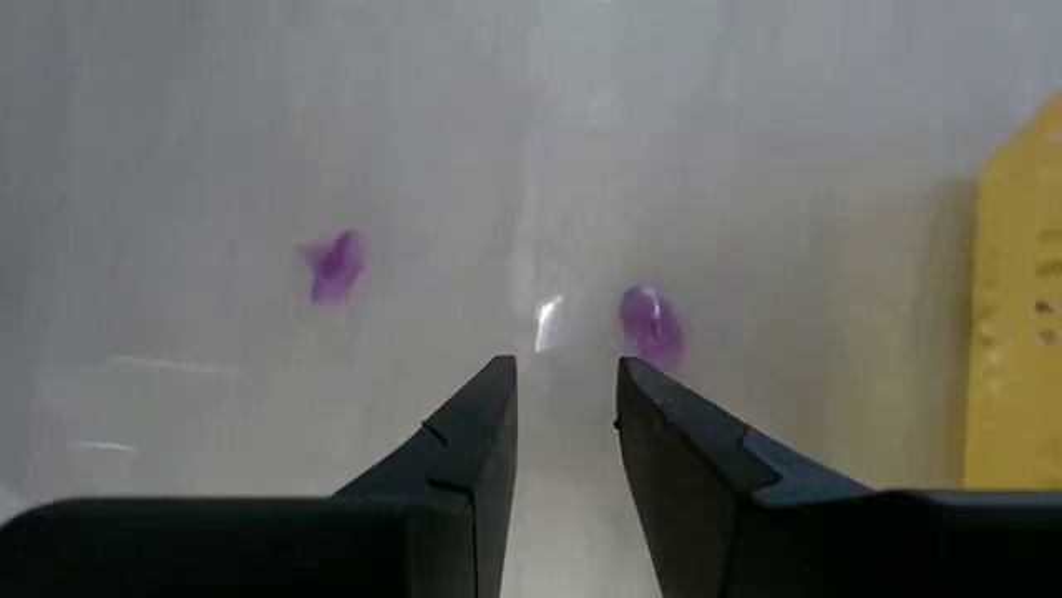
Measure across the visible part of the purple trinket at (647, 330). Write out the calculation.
Real size ≈ 1.5 cm
Opposite edges: (625, 337), (678, 321)
Apparent size = sqrt((678 - 625)^2 + (337 - 321)^2) = 55 px
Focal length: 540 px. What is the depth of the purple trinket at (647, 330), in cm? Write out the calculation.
Distance = focal length * real size / apparent size = 540 * 1.5 / 55 = 14.7 cm
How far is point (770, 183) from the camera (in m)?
0.149
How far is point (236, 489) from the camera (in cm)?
16.5
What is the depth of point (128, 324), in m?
0.176
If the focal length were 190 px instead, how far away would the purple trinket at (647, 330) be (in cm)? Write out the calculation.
Distance = focal length * real size / apparent size = 190 * 1.5 / 55 = 5.2 cm
